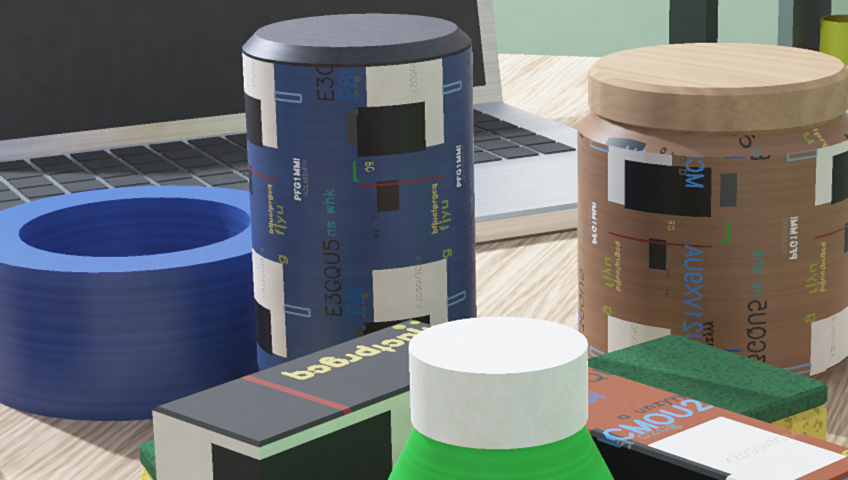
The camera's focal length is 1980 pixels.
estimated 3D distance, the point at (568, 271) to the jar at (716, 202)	166 mm
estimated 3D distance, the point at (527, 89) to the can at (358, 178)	571 mm
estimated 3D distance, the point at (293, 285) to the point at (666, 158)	122 mm
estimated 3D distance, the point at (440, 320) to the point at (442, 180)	41 mm
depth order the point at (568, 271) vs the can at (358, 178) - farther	the point at (568, 271)
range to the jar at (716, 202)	598 mm
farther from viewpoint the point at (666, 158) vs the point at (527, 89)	the point at (527, 89)
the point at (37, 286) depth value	607 mm
